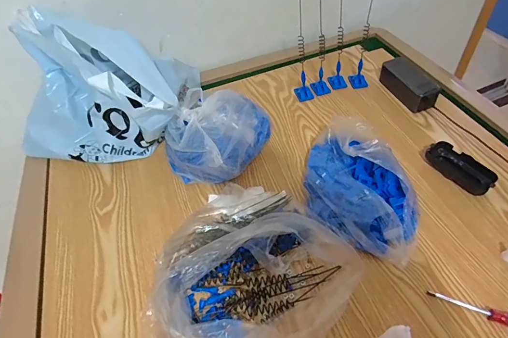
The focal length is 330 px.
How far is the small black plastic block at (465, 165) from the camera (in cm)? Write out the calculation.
Edges: (429, 145), (491, 187)
Actual size ~ 12.9 cm
Size in the image = sqrt((491 - 429)**2 + (187 - 145)**2) = 75 px
Distance = focal length * actual size / size in the image = 330 * 12.9 / 75 = 56.8 cm
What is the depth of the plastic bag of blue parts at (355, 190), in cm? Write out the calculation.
Edges: (309, 150), (417, 227)
Actual size ~ 20.3 cm
Size in the image = sqrt((417 - 309)**2 + (227 - 150)**2) = 133 px
Distance = focal length * actual size / size in the image = 330 * 20.3 / 133 = 50.4 cm
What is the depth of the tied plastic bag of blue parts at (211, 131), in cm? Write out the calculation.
Edges: (164, 136), (270, 136)
Actual size ~ 19.0 cm
Size in the image = 270 - 164 = 106 px
Distance = focal length * actual size / size in the image = 330 * 19.0 / 106 = 59.2 cm
